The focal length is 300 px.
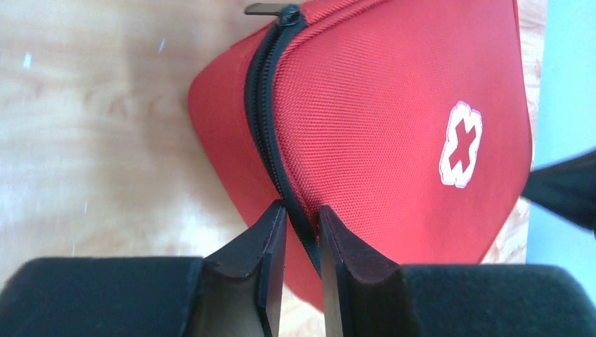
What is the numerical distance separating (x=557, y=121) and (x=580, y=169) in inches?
17.21

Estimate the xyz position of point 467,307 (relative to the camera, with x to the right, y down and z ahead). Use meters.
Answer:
(0.017, 0.014, 0.031)

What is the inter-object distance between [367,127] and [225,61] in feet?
0.25

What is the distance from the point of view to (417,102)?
0.17 metres

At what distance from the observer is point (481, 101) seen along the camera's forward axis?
0.711ft

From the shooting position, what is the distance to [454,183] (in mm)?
200

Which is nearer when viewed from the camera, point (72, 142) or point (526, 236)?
point (72, 142)

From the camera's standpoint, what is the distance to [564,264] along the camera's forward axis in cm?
64.5

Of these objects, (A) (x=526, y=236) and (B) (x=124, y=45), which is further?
(A) (x=526, y=236)

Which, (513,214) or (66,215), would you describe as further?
(513,214)

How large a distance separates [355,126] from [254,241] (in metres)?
0.08

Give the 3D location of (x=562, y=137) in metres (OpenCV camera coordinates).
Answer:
(0.523, -0.069, 0.604)

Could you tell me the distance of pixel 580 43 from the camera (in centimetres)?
56.2

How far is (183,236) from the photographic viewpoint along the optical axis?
201 mm

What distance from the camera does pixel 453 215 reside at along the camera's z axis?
204 mm

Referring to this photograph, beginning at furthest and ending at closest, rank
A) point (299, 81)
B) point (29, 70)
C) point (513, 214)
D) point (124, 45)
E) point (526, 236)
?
point (526, 236) → point (513, 214) → point (124, 45) → point (29, 70) → point (299, 81)

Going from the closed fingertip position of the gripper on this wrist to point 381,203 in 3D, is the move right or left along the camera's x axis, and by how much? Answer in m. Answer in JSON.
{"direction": "right", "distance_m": 0.041}

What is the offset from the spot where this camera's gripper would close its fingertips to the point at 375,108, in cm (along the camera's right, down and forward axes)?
(3.7, -5.0, 0.1)

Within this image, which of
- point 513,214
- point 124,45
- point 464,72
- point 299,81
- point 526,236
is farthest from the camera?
point 526,236

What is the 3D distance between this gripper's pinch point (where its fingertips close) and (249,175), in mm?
31

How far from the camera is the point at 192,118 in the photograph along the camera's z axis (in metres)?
0.19

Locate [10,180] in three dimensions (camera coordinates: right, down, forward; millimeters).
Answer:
(-144, 5, 147)

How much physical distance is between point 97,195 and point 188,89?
8.2cm

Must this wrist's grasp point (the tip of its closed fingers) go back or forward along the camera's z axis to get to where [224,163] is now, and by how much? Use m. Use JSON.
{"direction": "forward", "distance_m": 0.025}

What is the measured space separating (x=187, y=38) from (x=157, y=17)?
0.02m

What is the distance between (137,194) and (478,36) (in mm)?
251

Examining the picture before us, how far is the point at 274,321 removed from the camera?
94 mm
